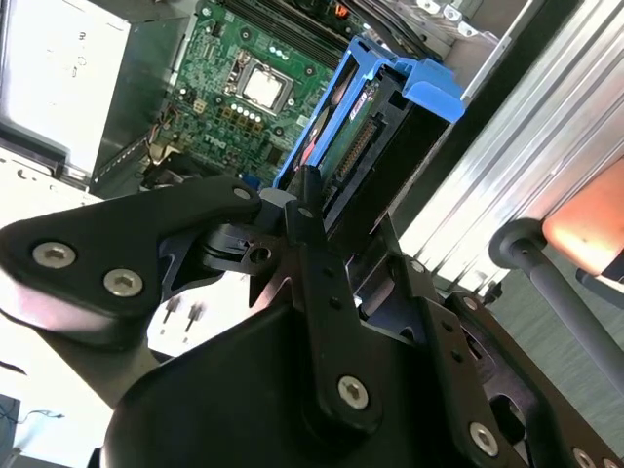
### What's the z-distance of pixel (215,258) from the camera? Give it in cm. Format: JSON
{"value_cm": 11.3}

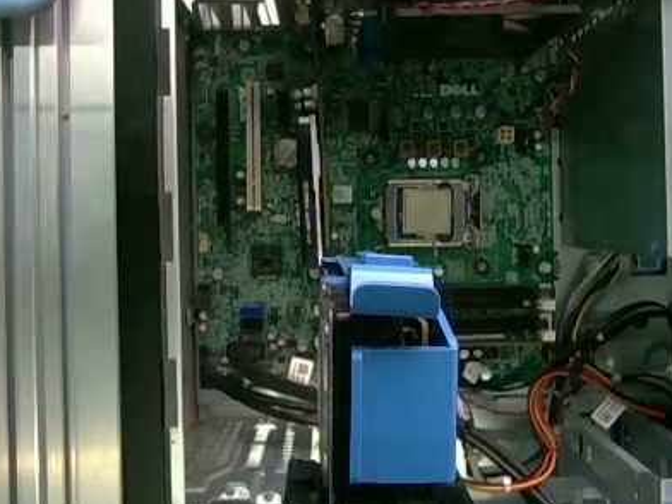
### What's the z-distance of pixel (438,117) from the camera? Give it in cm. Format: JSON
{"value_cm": 45.7}

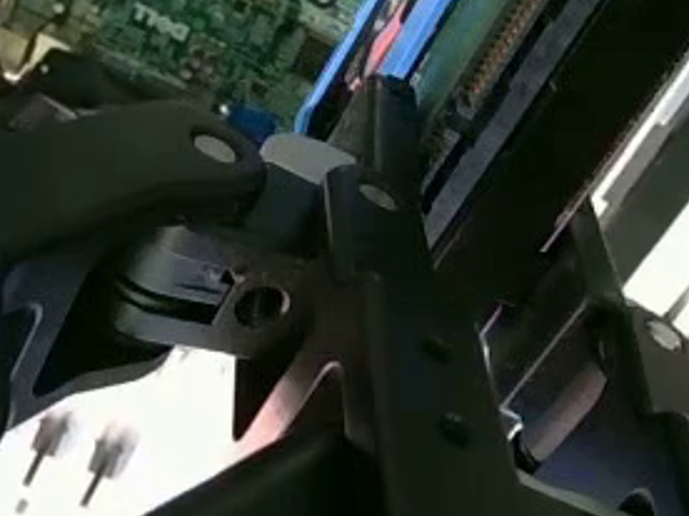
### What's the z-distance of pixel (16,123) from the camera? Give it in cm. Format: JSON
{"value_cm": 35.6}

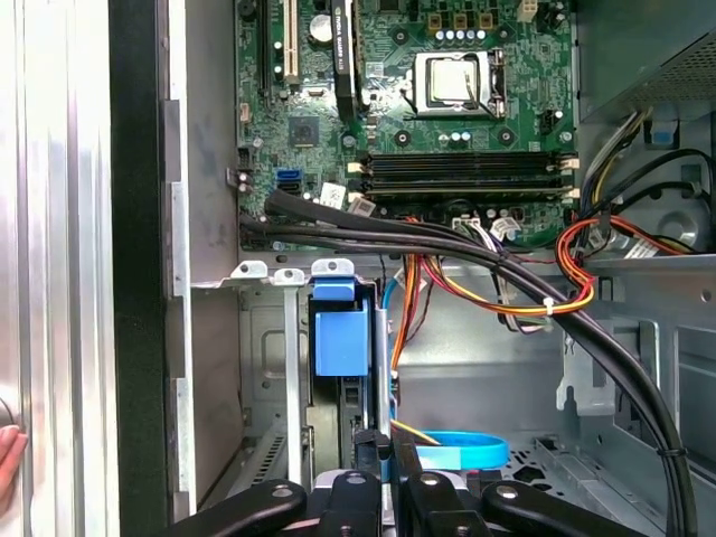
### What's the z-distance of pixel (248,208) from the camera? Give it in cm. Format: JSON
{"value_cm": 32.0}

